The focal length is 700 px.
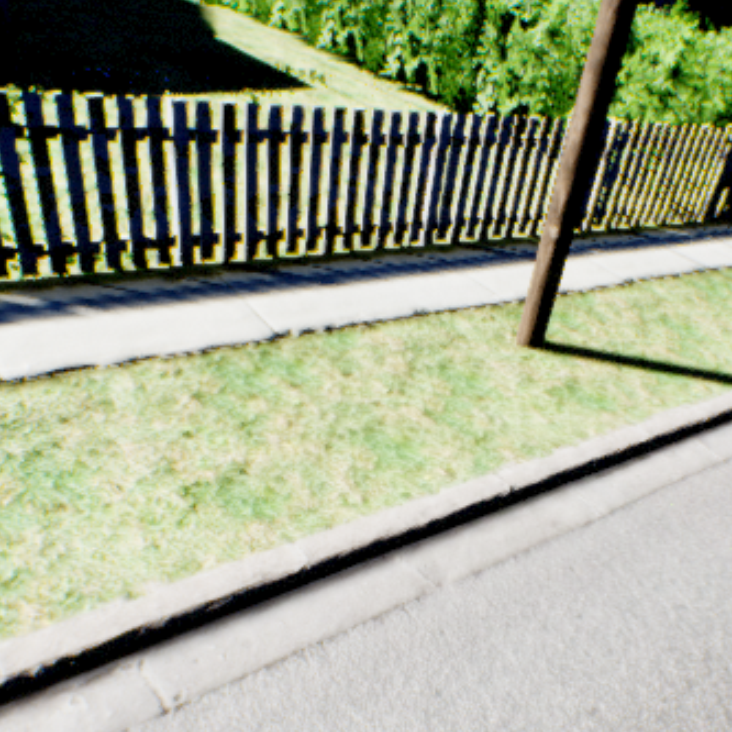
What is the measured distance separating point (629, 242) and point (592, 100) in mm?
4136

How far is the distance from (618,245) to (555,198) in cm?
367

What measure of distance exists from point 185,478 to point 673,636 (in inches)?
105

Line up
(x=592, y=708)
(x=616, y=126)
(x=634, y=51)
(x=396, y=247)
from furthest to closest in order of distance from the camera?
(x=634, y=51) > (x=616, y=126) > (x=396, y=247) > (x=592, y=708)

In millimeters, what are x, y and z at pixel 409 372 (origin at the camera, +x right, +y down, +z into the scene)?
(334, 71, 5090)

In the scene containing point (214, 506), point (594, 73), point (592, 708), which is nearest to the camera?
point (592, 708)

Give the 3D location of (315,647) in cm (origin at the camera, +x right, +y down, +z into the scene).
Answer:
(-22, 126, 304)

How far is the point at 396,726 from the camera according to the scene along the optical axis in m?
2.70

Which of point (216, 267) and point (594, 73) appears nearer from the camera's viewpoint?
point (594, 73)

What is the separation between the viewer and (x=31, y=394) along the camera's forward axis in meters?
4.34

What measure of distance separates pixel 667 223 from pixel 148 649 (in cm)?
931

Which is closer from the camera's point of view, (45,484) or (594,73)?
(45,484)

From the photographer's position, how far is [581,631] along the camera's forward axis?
3.22m

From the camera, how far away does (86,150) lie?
8884mm

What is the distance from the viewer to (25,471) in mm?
3741

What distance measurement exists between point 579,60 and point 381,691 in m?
11.0

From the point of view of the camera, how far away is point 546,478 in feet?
13.7

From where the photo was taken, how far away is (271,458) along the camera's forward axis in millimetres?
4038

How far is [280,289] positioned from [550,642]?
382cm

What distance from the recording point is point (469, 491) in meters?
3.95

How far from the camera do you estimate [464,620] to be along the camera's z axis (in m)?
3.23

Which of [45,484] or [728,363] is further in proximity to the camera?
[728,363]

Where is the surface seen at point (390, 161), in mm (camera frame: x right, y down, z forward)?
(273, -1824, 6919)
